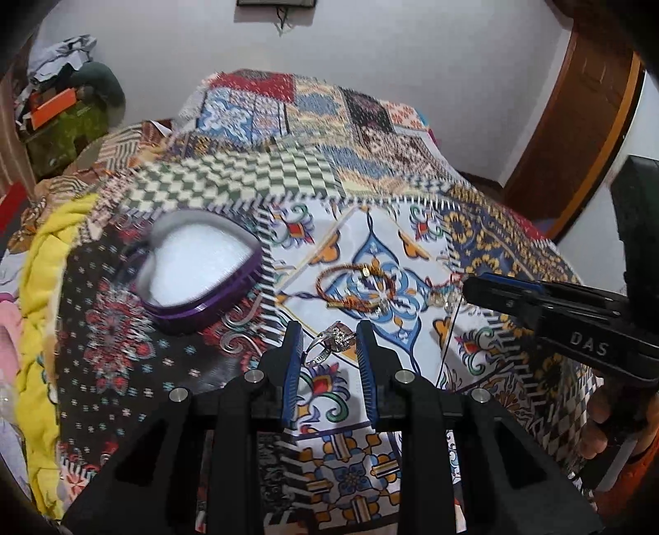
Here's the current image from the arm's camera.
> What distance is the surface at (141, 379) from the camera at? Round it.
It's 12 centimetres away.
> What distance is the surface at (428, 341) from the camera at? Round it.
It's 19 centimetres away.
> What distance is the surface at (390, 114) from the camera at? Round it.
It's 67 centimetres away.
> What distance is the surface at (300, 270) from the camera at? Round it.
It's 21 centimetres away.
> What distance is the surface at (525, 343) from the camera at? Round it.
It's 17 centimetres away.
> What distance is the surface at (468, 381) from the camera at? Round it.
It's 17 centimetres away.
